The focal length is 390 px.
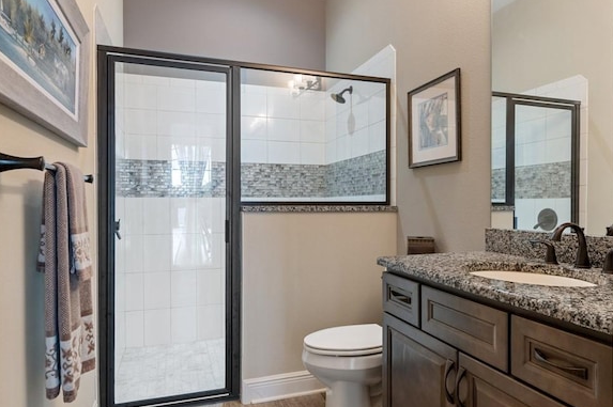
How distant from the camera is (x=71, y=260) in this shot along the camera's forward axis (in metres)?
1.13

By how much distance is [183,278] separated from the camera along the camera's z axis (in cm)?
250

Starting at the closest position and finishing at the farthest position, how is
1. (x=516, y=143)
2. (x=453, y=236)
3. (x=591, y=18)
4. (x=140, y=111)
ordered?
1. (x=591, y=18)
2. (x=516, y=143)
3. (x=453, y=236)
4. (x=140, y=111)

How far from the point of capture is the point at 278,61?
352 centimetres

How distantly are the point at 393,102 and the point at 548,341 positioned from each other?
1.97 metres

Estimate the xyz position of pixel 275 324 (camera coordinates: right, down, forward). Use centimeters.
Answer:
(-18, 72, 231)

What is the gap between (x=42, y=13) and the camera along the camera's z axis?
106 centimetres

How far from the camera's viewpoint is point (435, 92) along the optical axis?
6.84ft

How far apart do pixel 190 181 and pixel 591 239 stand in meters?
2.02

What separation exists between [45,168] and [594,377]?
134 cm

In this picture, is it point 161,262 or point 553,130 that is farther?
point 161,262

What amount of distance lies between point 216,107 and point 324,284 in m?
1.28

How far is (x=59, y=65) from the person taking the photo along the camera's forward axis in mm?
1259

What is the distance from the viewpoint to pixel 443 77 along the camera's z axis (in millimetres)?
2008

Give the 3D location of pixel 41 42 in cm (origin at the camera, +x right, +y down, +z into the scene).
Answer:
(-72, -44, 107)

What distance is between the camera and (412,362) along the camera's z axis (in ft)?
4.43

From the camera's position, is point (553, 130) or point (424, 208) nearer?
point (553, 130)

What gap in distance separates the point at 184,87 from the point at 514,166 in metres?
1.89

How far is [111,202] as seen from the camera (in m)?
2.14

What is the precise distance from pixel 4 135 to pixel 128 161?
140cm

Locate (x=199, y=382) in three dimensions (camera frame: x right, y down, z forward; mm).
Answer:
(-636, 1072, 2319)

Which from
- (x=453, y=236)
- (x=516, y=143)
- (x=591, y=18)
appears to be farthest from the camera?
(x=453, y=236)

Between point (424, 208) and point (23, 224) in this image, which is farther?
point (424, 208)
